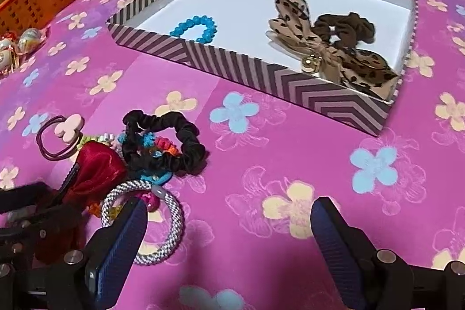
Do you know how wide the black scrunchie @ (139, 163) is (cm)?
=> 5.7 cm
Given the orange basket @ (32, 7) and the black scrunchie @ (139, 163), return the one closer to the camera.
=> The black scrunchie
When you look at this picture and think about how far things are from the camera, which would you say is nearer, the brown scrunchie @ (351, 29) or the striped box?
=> The striped box
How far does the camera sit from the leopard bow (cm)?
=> 18.9 cm
